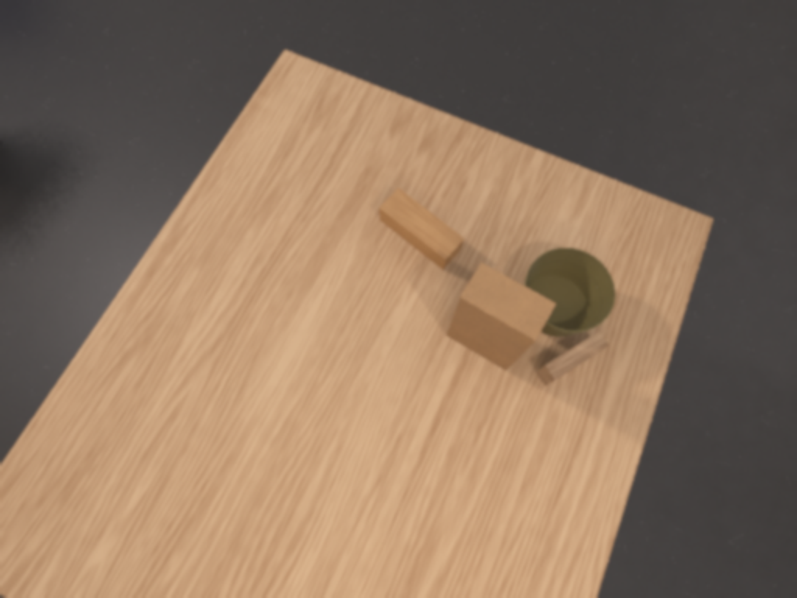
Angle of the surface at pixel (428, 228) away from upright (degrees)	90
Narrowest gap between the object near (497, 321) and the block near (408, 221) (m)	0.064
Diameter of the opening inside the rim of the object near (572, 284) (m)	0.118
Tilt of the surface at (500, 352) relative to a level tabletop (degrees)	90
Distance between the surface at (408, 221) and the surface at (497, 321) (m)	0.240
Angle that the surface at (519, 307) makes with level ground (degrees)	0
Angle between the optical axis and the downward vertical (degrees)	19
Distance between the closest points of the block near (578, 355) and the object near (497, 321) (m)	0.037
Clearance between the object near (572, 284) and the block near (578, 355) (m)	0.009
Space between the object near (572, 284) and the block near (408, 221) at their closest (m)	0.103
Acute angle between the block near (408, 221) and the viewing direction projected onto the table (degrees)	51
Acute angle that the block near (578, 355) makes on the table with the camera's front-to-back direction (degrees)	57
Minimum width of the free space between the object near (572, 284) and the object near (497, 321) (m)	0.013
